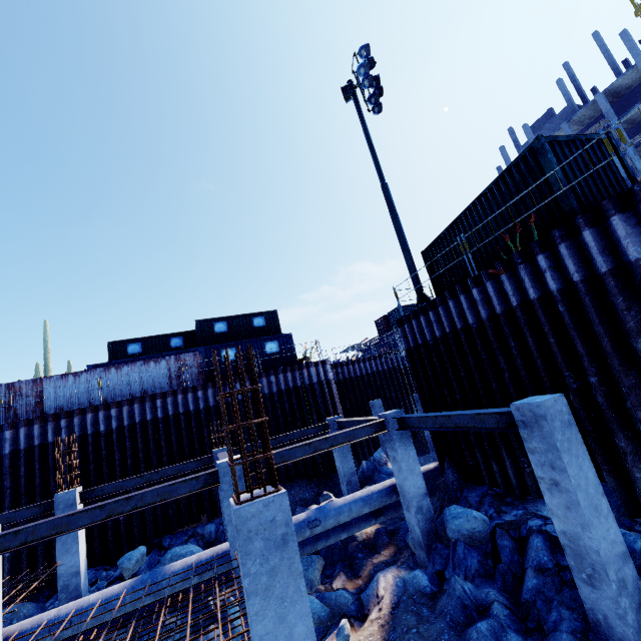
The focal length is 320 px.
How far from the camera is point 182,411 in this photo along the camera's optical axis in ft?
54.7

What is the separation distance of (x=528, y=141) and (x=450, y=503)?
191ft

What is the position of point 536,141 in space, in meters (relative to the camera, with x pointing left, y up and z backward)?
(-5.41, 4.48, -8.04)

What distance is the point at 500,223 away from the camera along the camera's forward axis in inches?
377

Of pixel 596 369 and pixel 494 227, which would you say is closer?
pixel 596 369

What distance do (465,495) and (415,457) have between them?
81.4 inches

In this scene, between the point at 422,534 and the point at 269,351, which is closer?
the point at 422,534

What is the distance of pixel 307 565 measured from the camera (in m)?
10.4

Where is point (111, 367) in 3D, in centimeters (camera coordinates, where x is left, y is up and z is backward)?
(1196, -267, -1836)

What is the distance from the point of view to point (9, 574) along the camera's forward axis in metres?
12.9

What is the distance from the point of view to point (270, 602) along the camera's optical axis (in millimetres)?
3305

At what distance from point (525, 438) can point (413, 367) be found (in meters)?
6.67

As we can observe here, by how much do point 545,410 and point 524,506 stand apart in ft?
14.7

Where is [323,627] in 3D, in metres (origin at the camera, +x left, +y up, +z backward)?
(-0.07, -8.04, -8.40)

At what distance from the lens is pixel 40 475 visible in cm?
1412

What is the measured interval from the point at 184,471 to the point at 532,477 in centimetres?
1144

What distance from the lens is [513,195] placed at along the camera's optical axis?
8.98 m

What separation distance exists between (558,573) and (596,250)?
20.6ft

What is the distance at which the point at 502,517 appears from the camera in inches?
316

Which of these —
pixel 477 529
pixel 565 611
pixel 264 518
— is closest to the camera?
pixel 264 518

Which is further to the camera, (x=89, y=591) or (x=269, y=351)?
(x=269, y=351)

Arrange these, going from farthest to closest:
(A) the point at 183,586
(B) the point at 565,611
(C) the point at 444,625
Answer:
(A) the point at 183,586
(C) the point at 444,625
(B) the point at 565,611

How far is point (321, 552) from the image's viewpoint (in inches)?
481
